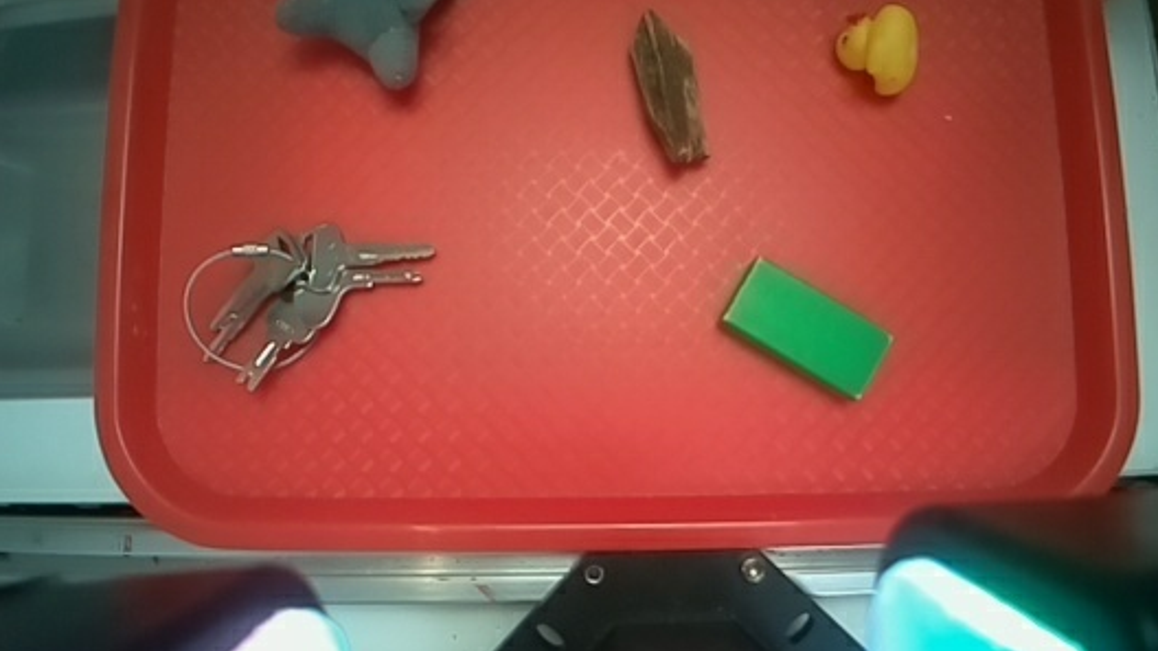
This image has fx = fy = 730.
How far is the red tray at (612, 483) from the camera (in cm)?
29.5
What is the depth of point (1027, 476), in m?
0.285
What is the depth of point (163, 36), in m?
0.290
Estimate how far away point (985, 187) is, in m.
0.294
